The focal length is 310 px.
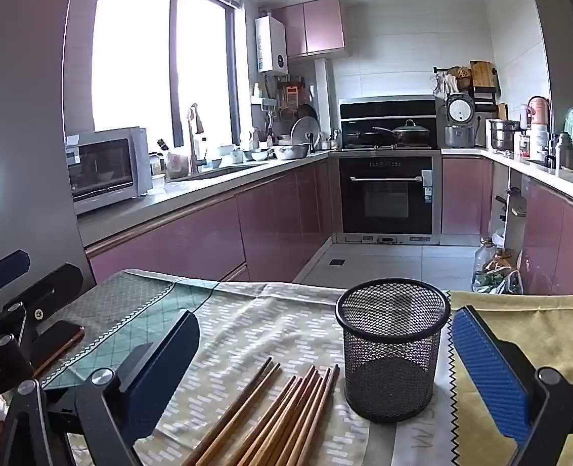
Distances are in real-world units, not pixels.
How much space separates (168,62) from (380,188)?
1.857m

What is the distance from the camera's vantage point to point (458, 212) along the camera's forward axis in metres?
2.203

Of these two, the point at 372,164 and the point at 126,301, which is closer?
the point at 126,301

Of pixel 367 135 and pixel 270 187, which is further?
pixel 367 135

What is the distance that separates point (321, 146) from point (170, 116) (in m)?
1.396

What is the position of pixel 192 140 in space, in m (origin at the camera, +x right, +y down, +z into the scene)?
(-0.557, -0.530, 1.707)

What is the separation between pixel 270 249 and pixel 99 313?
3.969 feet

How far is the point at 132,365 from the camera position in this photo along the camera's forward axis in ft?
0.243

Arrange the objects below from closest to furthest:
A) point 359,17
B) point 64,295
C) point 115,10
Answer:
point 64,295 < point 115,10 < point 359,17

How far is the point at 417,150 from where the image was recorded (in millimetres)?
2183

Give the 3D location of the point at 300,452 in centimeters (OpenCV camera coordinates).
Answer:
(0.6, 17.2, 20.0)

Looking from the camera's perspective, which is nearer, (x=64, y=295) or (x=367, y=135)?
(x=64, y=295)

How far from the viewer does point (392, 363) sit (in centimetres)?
19.9

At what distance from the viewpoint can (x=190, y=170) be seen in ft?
5.588

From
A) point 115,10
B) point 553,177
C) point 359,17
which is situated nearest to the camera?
point 553,177

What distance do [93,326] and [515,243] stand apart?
187.6 centimetres

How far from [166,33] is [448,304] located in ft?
7.102

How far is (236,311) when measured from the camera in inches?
16.77

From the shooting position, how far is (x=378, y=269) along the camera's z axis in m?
2.114

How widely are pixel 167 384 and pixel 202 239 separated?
1064mm

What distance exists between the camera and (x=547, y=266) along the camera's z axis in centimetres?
84.1

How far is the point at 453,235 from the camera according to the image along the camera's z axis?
7.467 ft

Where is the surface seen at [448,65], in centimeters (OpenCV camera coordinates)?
(146.5, -157.1, 228.6)
